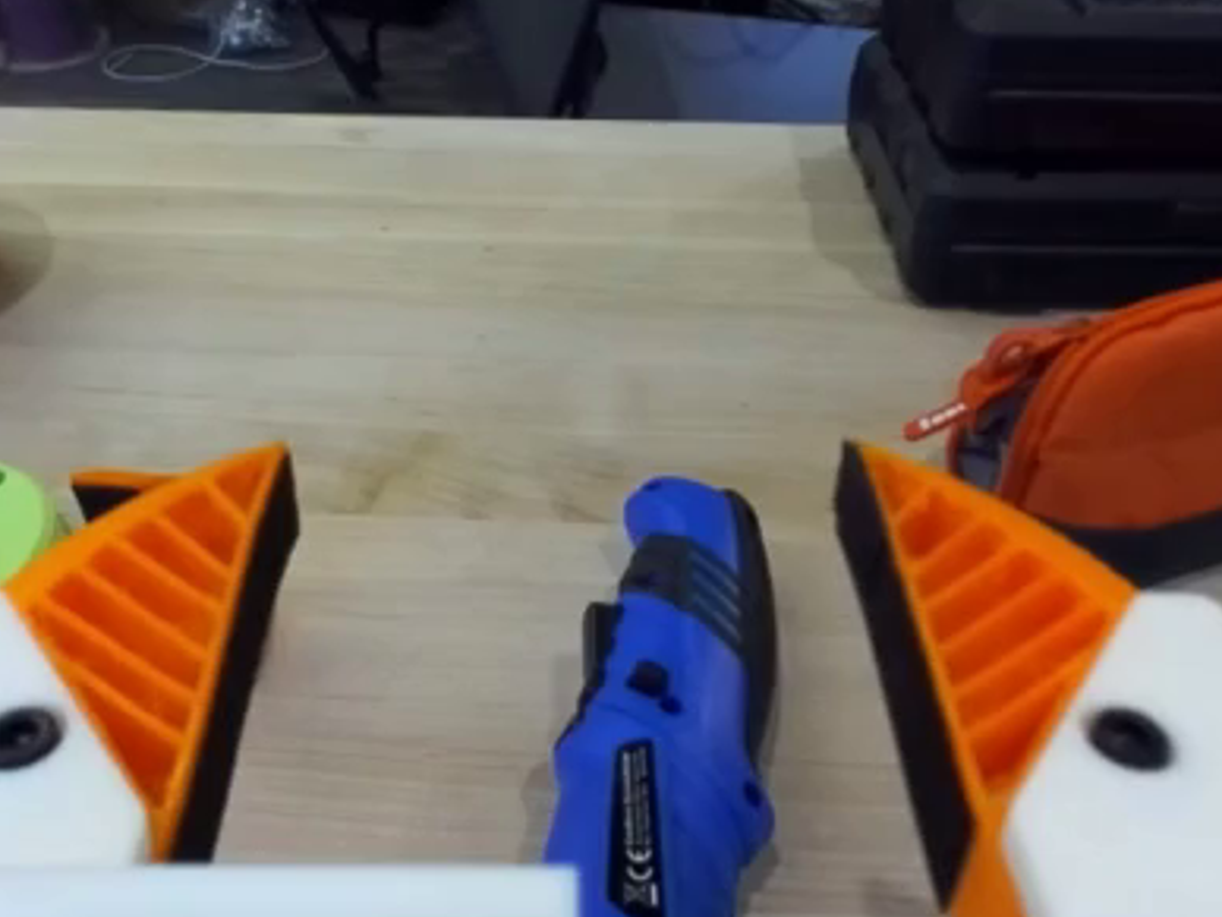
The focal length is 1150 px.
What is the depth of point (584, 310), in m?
0.50
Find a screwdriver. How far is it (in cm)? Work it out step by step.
Position in the image: (666, 713)
Opposite edges: (563, 737), (760, 761)
Apparent size = √((760 - 563)² + (761 - 737)²) = 198 px
Real size ≈ 5.0 cm
Depth = focal length · real size / apparent size = 1150 · 5.0 / 198 = 29.0 cm
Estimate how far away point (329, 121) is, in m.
0.64
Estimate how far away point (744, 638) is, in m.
0.32
